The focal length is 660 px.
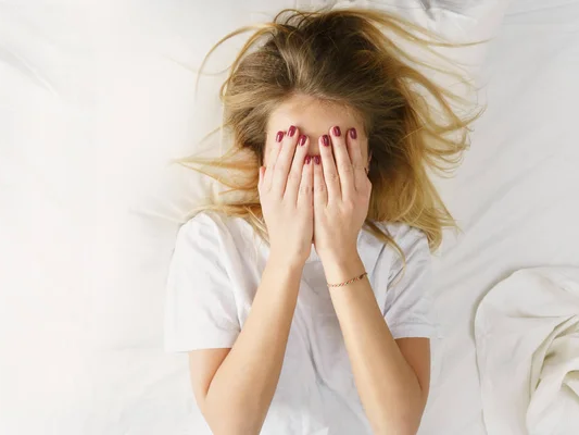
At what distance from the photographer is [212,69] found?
3.52ft

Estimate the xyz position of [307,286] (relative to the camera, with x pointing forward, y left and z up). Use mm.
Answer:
(1075, -30, -112)

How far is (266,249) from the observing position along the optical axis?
1045 mm

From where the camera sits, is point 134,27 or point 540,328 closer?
point 134,27

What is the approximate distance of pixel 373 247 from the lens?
1.09 meters

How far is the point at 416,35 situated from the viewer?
1135 millimetres

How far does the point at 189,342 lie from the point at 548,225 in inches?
29.2

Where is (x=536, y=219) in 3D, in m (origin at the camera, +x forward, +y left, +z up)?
(1.29, -0.48, 0.00)

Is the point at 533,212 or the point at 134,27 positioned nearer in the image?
the point at 134,27

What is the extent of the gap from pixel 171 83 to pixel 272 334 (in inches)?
17.0

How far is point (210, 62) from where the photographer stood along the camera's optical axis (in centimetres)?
107

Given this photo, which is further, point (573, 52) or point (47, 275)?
point (573, 52)

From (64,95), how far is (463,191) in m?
0.73

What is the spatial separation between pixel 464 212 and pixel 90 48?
0.73 m

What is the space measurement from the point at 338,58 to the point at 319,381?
1.66 feet

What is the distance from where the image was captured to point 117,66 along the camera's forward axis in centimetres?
104

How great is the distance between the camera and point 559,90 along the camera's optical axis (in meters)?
1.28

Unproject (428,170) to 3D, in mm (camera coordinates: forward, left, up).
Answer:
(1210, -255, 86)

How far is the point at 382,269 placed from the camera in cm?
108

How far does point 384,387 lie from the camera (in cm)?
96

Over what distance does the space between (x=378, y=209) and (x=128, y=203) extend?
416 mm
